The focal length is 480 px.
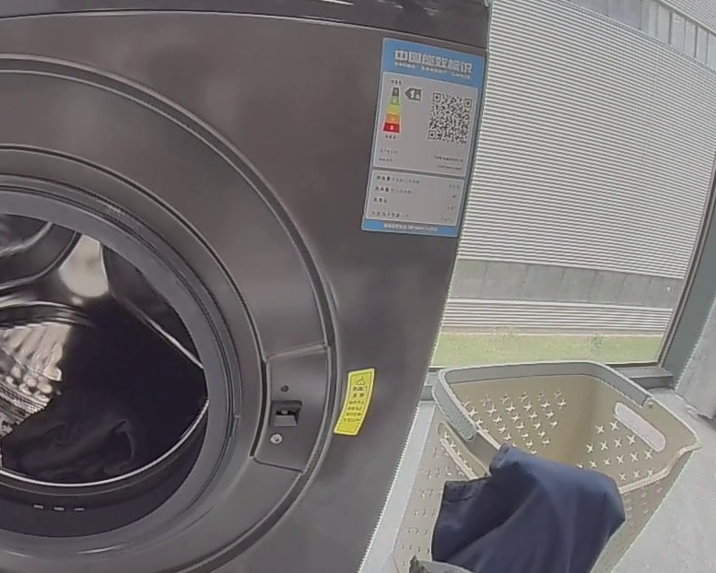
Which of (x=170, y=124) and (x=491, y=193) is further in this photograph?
(x=491, y=193)

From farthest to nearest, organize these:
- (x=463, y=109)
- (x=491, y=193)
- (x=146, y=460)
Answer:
(x=491, y=193) > (x=146, y=460) > (x=463, y=109)

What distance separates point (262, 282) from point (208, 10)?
0.157 m

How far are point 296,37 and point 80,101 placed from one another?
0.394 feet

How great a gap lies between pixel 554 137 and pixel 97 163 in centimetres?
128.4

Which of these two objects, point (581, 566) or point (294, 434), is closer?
point (294, 434)

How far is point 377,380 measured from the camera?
33.6 centimetres

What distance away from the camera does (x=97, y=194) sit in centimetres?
24.1

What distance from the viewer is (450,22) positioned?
10.61 inches

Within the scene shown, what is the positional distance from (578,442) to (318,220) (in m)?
0.774

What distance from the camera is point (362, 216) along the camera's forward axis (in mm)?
290

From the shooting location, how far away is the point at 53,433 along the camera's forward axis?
40.0 cm

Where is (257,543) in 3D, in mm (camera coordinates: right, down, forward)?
(-72, 215, 364)

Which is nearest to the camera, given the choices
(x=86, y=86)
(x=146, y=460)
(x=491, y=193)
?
(x=86, y=86)

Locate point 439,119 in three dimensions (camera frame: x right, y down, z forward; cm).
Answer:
(5.0, -9.6, 28.6)

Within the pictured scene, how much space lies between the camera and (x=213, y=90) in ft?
0.779

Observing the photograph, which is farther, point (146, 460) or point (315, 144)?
point (146, 460)

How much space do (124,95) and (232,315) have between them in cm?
14.6

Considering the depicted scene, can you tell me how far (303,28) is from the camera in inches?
9.51

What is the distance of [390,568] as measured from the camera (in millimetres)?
749

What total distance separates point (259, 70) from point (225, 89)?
2.1 cm

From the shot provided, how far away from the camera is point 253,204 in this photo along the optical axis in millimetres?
270

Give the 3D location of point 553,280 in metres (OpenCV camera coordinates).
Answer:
(0.575, -0.023, 1.454)
